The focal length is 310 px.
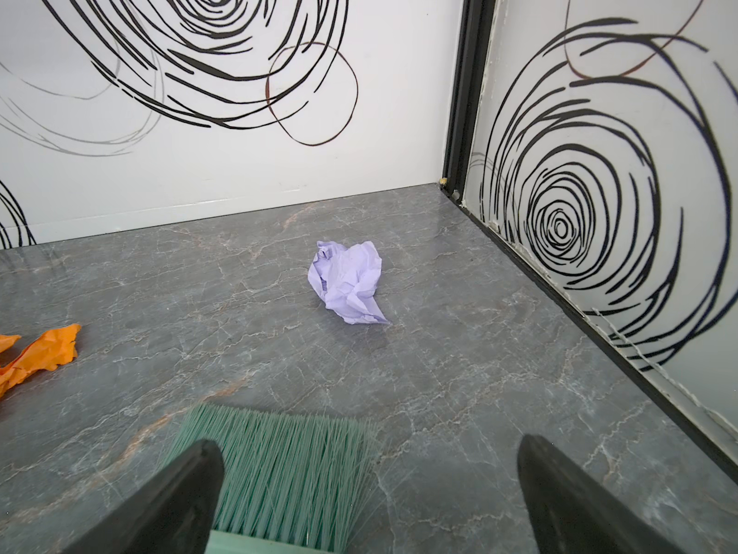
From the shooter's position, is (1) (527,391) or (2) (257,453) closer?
(2) (257,453)

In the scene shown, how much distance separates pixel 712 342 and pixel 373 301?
251 millimetres

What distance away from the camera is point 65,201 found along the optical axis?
411 millimetres

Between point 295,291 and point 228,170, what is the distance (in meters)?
0.24

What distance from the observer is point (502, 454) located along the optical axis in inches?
7.42

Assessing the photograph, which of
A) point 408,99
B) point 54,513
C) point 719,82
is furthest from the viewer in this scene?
point 408,99

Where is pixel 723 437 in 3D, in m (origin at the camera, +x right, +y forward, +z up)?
(0.259, 0.227, -0.109)

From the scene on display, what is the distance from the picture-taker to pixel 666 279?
24.7 centimetres

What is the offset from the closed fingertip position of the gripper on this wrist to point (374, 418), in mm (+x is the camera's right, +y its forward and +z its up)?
(5, 113, -39)

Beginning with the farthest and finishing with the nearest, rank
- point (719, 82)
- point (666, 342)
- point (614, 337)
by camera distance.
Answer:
point (614, 337)
point (666, 342)
point (719, 82)

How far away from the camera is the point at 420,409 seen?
211 mm

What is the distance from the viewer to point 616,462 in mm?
183

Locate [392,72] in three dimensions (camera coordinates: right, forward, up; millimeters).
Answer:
(32, 420, 260)

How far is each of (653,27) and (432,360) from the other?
283mm

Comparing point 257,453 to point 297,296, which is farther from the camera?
point 297,296

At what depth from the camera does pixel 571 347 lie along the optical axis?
24.3cm

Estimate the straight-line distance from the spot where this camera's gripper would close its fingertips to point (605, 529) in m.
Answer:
0.06

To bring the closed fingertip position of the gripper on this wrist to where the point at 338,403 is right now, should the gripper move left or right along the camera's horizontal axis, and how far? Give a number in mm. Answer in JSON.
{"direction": "left", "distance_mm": 20}

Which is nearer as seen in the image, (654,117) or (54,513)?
(54,513)

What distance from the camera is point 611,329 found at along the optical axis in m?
0.30

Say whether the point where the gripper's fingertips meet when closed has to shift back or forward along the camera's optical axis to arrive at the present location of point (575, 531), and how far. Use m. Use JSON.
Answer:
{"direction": "back", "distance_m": 0.024}

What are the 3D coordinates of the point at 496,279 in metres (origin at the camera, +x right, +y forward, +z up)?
(0.127, 0.308, -0.002)

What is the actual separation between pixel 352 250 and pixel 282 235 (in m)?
0.14

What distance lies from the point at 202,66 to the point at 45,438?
0.38m

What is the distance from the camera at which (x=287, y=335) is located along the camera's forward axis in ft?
0.87

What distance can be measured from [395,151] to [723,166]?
35.4 cm

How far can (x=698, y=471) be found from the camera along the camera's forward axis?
178 mm
